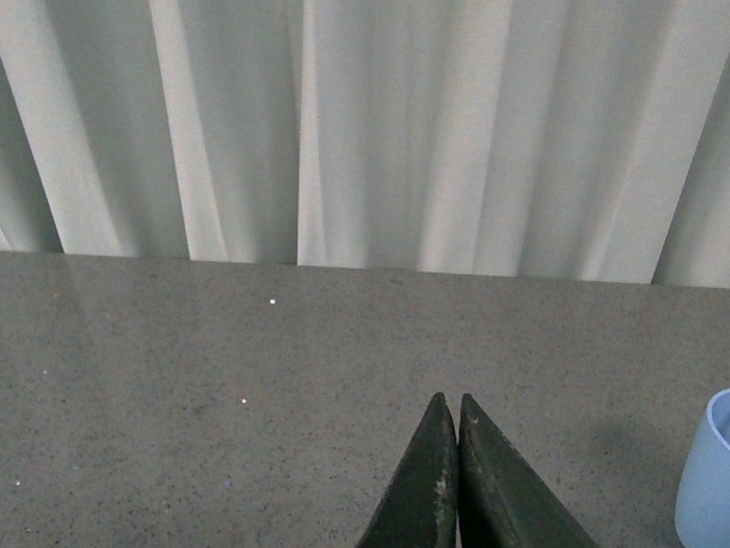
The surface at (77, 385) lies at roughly 19.5 inches from the camera.
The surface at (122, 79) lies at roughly 23.6 inches from the camera.
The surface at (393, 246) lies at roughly 27.0 inches from the camera.
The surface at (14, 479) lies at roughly 15.9 inches from the camera.
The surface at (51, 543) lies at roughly 14.2 inches from the camera.
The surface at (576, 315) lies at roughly 23.9 inches from the camera.
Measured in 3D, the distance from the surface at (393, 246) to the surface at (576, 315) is 8.9 inches.
